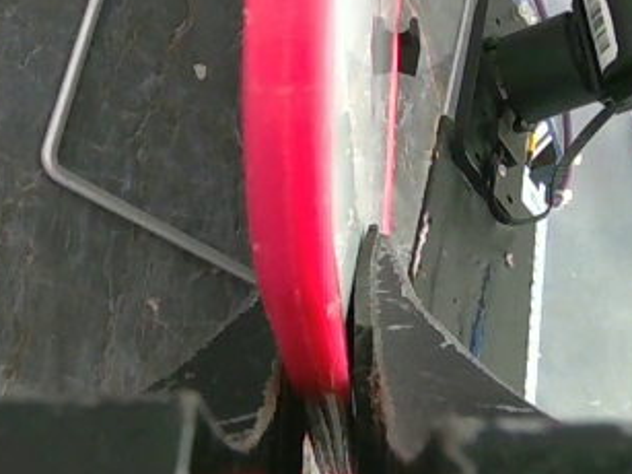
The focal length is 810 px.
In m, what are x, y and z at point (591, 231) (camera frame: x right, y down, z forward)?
(0.219, -0.004, 0.636)

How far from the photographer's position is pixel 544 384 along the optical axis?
49.2cm

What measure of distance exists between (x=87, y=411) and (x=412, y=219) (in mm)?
388

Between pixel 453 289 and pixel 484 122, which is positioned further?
pixel 484 122

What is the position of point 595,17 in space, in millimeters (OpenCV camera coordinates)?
(166, -129, 461)

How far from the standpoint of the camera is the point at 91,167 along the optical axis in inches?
10.43

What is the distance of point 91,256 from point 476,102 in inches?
12.01

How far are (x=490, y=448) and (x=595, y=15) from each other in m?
0.473

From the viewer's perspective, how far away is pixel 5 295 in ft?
0.761

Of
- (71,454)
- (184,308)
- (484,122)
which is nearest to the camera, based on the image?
(71,454)

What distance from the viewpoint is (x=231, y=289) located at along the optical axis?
0.997 feet

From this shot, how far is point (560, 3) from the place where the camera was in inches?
28.66

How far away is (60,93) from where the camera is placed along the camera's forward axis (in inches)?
10.24

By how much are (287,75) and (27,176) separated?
0.204 metres

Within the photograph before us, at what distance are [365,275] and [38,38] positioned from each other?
7.20 inches

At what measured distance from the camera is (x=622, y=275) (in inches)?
26.35

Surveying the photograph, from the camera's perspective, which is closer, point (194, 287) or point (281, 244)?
point (281, 244)

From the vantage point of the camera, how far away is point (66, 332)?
0.245 m

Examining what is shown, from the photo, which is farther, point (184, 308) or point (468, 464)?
point (184, 308)

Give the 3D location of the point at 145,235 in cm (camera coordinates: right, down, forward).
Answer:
(-5.7, -0.1, 27.6)

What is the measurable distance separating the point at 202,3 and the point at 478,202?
0.741 ft

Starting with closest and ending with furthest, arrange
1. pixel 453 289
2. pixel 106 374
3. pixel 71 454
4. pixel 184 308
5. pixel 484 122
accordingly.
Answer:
1. pixel 71 454
2. pixel 106 374
3. pixel 184 308
4. pixel 453 289
5. pixel 484 122

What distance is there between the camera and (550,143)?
58.3 cm
